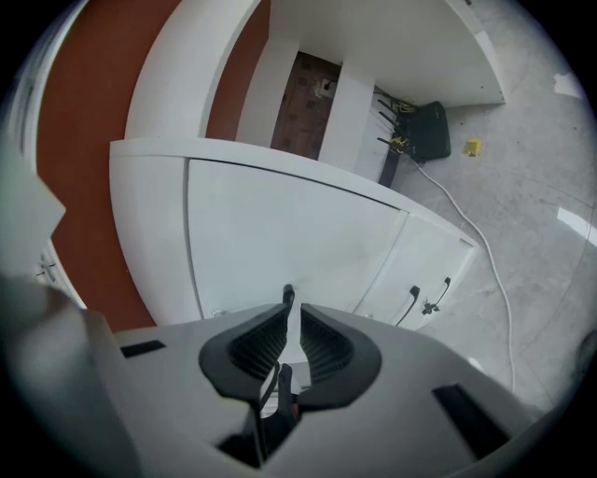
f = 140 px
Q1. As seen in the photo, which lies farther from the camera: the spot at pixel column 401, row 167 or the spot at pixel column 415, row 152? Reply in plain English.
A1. The farther one is the spot at pixel column 401, row 167.

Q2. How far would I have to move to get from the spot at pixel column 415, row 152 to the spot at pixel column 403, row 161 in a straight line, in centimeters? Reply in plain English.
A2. Around 9.4 cm, point to point.

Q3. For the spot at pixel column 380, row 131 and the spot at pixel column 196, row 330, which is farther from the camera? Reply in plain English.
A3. It's the spot at pixel column 380, row 131.

